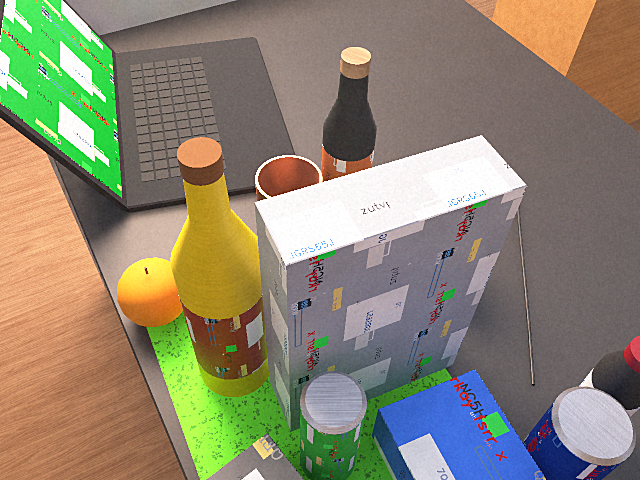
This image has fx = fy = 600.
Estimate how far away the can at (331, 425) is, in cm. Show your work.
True size ≈ 5.0 cm
Endpoints: (300, 425), (362, 425)
Size in pixels = 362 - 300 = 62 px
Depth = focal length · true size / size in pixels = 600 · 5.0 / 62 = 48.4 cm
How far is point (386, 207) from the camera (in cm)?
41.5
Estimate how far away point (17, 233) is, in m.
1.599
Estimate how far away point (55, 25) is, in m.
0.818
